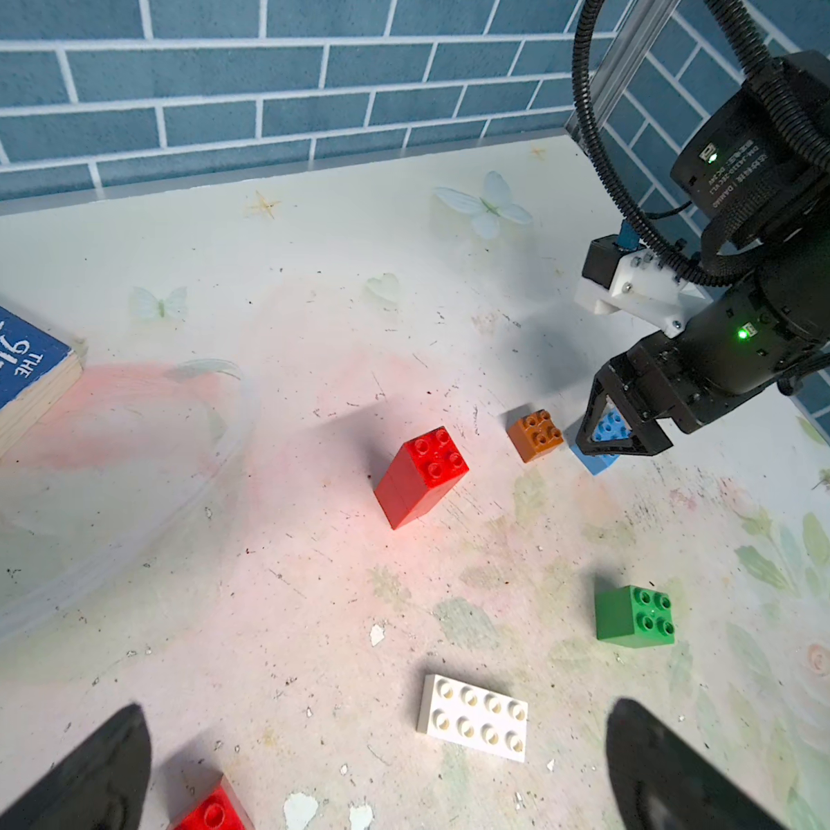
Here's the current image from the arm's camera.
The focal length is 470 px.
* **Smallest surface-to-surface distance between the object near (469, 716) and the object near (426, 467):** 9 centimetres
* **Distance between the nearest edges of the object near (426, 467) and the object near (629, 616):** 15 centimetres
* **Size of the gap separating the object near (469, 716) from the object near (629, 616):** 9 centimetres
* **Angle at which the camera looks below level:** 55 degrees
